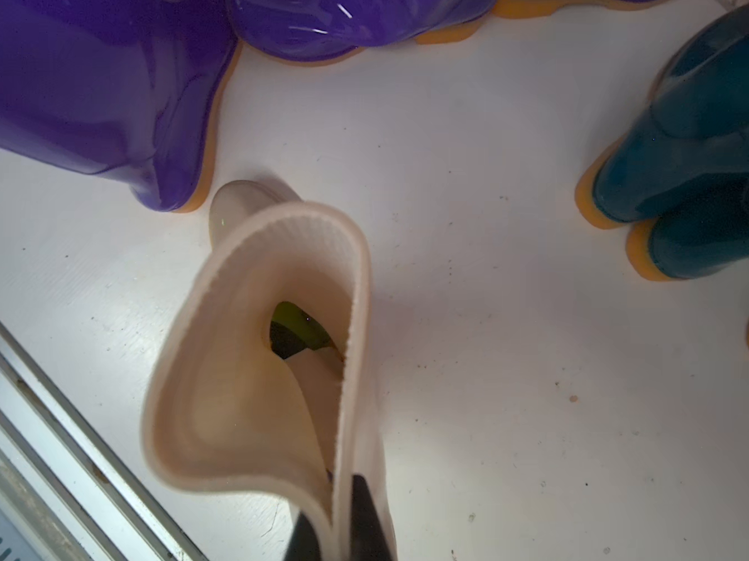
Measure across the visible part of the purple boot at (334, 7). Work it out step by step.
True size ≈ 23.0 cm
Edge pixels: (228, 7), (492, 7)
Size in the image = 492 − 228 = 264 px
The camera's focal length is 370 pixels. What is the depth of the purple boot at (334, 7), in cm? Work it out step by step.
Depth = focal length × true size / size in the image = 370 × 23.0 / 264 = 32.2 cm
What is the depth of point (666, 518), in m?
0.344
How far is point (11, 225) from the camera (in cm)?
34.0
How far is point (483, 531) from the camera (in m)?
0.337
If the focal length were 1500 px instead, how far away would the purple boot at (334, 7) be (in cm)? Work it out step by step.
Depth = focal length × true size / size in the image = 1500 × 23.0 / 264 = 130.7 cm
